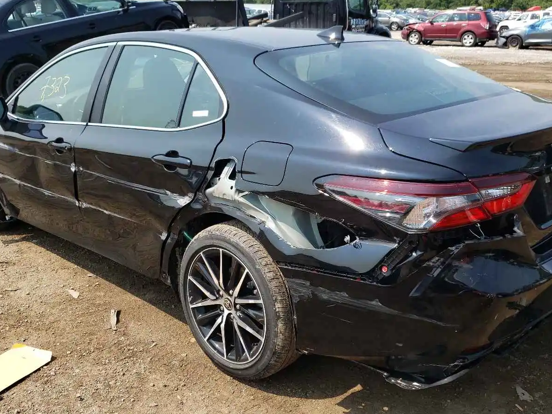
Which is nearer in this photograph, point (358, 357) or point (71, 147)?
point (358, 357)

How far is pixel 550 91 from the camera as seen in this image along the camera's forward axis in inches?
466

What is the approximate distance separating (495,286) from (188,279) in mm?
1546

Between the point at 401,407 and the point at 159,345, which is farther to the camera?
the point at 159,345

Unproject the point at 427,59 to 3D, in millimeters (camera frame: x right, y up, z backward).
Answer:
(900, 876, -3493)

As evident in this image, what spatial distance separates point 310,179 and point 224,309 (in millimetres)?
877

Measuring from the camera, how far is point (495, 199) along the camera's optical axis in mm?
2236

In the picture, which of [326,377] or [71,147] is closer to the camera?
[326,377]

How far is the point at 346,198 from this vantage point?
2335 mm

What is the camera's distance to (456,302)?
2.22 m

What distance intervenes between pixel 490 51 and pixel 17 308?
879 inches

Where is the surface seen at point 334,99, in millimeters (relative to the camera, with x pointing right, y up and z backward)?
(265, 484, -2652)

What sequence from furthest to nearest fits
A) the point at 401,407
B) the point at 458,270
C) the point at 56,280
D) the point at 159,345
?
the point at 56,280, the point at 159,345, the point at 401,407, the point at 458,270

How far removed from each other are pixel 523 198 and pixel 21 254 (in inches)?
148

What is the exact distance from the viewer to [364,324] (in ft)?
7.79

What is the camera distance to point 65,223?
3.97m

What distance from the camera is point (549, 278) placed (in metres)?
2.40

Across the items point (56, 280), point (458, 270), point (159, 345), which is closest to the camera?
point (458, 270)

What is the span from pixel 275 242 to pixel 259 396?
2.67 feet

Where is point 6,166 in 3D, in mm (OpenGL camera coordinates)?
(-1975, 295, -4377)

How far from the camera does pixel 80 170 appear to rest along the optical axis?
3.62 meters

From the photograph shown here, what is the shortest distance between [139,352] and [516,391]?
1943mm

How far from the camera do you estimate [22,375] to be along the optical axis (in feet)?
10.2
